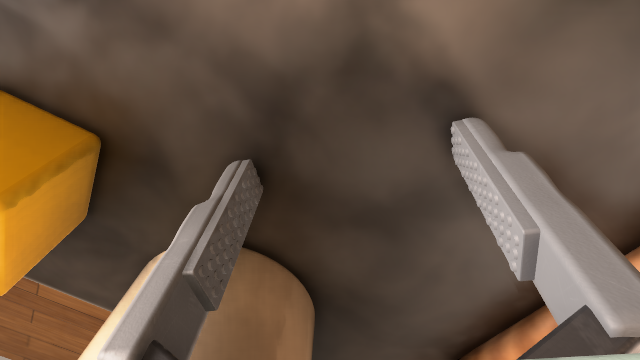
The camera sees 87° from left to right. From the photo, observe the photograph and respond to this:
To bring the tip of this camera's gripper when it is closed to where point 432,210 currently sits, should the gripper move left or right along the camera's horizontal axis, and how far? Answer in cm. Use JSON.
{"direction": "right", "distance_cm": 3.6}

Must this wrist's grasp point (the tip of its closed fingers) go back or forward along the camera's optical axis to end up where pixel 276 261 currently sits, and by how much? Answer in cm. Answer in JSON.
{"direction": "forward", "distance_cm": 3.3}

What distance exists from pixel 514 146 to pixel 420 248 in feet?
0.193

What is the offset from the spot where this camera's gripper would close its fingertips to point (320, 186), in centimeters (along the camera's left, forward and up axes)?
(1.2, 0.7, -1.2)

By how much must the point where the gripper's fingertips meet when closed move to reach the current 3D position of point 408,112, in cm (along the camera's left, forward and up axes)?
(-2.0, -1.3, 1.5)

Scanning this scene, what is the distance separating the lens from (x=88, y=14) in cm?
11.2

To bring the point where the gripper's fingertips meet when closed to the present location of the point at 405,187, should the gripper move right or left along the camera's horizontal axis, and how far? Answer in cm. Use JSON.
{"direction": "right", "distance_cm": 2.3}

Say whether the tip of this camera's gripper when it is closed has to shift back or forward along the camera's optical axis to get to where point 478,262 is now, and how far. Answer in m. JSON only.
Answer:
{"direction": "forward", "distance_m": 0.022}

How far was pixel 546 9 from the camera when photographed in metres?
0.101

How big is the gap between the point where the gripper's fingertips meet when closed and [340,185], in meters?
0.013

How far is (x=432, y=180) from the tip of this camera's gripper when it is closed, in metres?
0.035

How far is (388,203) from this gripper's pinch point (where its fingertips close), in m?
0.027

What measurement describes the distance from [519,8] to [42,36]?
0.515 feet

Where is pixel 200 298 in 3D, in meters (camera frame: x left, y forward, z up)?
(0.032, 0.091, -0.032)

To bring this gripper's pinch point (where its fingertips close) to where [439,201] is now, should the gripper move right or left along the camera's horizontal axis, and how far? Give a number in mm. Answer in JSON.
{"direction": "right", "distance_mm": 38}

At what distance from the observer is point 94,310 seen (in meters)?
1.723

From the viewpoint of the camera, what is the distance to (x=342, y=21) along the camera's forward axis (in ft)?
0.352

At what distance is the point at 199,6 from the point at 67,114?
0.072 meters

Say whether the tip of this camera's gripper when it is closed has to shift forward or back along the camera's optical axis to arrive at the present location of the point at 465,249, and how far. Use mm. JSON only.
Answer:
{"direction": "forward", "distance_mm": 19}

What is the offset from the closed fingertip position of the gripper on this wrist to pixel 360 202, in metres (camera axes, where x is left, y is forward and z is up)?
(-0.005, 0.010, -0.019)
